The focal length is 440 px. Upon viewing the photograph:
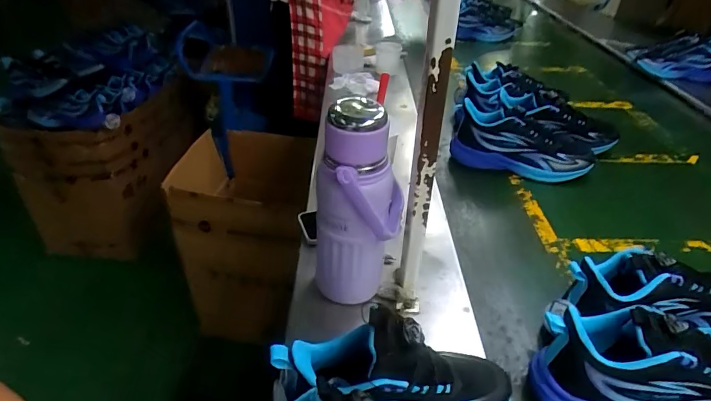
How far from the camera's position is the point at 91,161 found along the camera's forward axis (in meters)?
1.454

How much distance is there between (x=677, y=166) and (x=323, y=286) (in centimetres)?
90.6

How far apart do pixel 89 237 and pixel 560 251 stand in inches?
64.09

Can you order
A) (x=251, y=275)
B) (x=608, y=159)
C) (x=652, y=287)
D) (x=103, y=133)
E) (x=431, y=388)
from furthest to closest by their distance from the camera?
(x=103, y=133) → (x=251, y=275) → (x=608, y=159) → (x=652, y=287) → (x=431, y=388)

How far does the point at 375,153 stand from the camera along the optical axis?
464 millimetres

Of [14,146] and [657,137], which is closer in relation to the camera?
[657,137]

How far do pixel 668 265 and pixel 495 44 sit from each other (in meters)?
1.463

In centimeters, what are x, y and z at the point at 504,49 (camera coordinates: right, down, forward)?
(60.1, -60.9, 178.3)

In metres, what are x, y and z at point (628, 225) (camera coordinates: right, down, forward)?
(0.649, 0.060, 1.048)

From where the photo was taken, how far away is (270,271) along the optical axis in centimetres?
118.8

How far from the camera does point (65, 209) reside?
1.607 meters

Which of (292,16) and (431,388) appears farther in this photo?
(292,16)

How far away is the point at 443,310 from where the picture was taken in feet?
1.927

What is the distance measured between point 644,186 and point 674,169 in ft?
0.232

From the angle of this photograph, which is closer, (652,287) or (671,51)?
(652,287)

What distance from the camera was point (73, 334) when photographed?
5.102 feet

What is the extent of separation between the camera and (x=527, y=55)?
81.49 inches

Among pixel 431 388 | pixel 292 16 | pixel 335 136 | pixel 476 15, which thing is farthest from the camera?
pixel 476 15

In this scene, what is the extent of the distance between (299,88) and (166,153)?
0.568 metres

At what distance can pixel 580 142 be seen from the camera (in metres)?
0.962

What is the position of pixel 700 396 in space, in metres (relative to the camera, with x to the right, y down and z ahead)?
(0.345, 0.195, 0.439)

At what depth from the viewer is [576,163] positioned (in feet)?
2.900

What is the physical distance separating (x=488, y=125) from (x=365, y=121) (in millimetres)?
530
